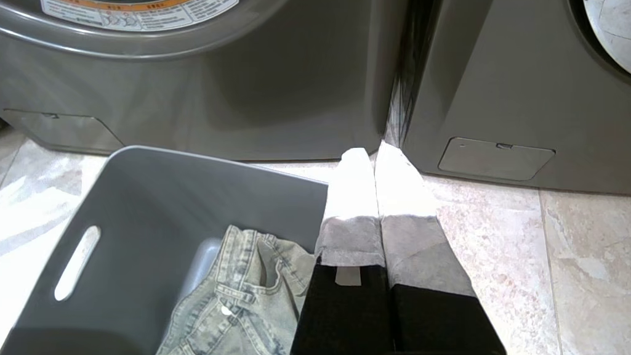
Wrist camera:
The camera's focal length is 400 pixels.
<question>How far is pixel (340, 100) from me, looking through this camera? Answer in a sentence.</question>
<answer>It's about 23.1 inches away.</answer>
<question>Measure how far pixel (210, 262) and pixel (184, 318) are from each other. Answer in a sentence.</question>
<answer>That's roughly 4.3 inches.</answer>
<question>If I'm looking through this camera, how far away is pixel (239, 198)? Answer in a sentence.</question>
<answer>I'd say 20.1 inches.</answer>
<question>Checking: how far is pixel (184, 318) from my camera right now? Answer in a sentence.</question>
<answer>I'd estimate 23.5 inches.</answer>
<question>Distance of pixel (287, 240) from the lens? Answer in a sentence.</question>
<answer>Pixel (287, 240) sits about 23.6 inches away.</answer>
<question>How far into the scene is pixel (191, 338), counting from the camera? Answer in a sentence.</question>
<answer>I'd estimate 22.8 inches.</answer>
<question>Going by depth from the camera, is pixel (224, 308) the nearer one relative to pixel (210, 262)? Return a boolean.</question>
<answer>true</answer>
